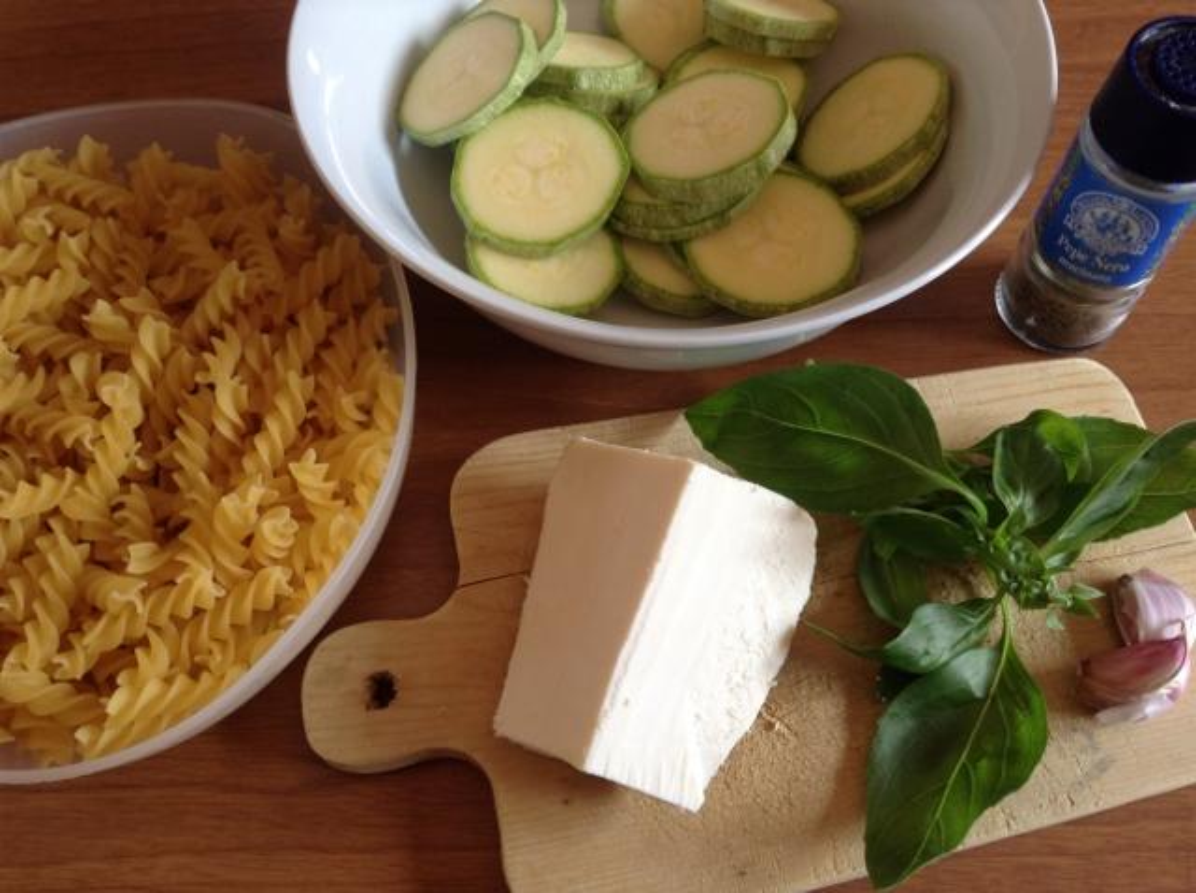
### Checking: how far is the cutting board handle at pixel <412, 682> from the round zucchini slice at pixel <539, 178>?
A string stretched from the cutting board handle at pixel <412, 682> to the round zucchini slice at pixel <539, 178> would measure 155 millimeters.

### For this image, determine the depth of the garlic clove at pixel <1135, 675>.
The picture puts the garlic clove at pixel <1135, 675> at a depth of 465 millimeters.

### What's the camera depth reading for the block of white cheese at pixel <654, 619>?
The block of white cheese at pixel <654, 619> sits 460 millimeters from the camera.

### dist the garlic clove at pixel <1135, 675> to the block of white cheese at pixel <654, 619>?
The garlic clove at pixel <1135, 675> and the block of white cheese at pixel <654, 619> are 135 millimeters apart.

